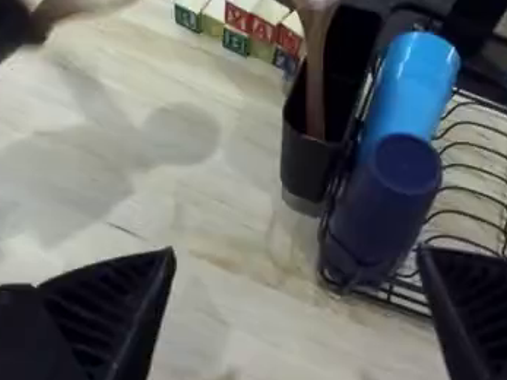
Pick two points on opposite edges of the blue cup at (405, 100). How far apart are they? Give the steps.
Physical size ≈ 6.9 cm
Endpoints: (374, 90), (442, 112)
Apparent size = √((442 − 374)² + (112 − 90)²) = 71 px
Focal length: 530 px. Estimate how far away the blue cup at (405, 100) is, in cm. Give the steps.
Depth = focal length × physical size ÷ apparent size = 530 × 6.9 ÷ 71 = 51.5 cm
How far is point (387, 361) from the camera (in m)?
0.463
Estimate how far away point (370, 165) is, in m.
0.361
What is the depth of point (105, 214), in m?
0.482
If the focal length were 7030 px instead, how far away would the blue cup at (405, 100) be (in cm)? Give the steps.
Depth = focal length × physical size ÷ apparent size = 7030 × 6.9 ÷ 71 = 683.2 cm
